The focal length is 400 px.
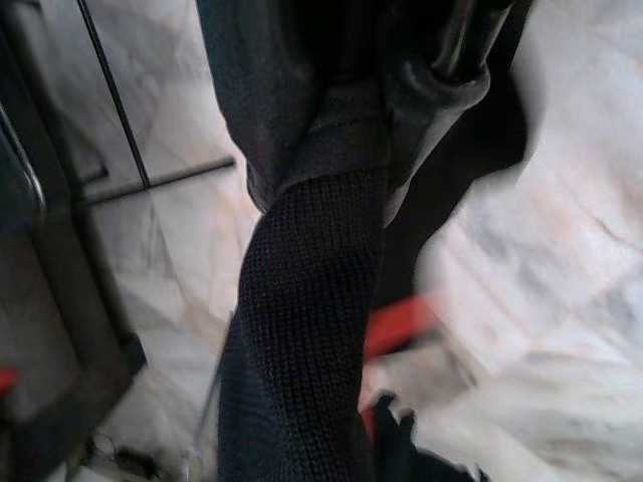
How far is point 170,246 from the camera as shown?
1.106 meters

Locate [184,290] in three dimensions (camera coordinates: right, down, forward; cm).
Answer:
(-39.4, 12.4, 116.3)

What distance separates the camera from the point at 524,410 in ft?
2.766

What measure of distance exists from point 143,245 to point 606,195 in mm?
1100

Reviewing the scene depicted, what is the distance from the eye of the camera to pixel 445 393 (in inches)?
35.71

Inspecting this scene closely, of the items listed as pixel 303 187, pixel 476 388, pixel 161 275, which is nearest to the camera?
pixel 303 187

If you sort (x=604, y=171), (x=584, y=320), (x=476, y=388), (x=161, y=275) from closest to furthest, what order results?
(x=604, y=171) < (x=584, y=320) < (x=476, y=388) < (x=161, y=275)

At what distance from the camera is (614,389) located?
2.445ft

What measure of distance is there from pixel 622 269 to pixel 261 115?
0.780 meters

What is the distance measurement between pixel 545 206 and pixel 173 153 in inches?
31.21

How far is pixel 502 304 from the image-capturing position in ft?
2.507

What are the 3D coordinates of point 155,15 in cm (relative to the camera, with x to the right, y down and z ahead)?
(-34.0, -47.9, 82.3)

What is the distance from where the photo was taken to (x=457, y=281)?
0.783 metres

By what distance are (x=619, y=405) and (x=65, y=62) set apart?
1.433m

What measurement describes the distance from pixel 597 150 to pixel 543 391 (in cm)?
48.5

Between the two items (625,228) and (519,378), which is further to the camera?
(519,378)

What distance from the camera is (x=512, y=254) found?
2.353ft

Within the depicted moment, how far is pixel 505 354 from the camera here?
0.807m

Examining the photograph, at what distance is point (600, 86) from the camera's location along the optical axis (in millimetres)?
571

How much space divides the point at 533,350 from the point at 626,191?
338 mm

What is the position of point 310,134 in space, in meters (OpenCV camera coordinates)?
(-0.001, -0.018, 0.062)

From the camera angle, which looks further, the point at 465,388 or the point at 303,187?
the point at 465,388

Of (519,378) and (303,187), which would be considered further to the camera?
(519,378)
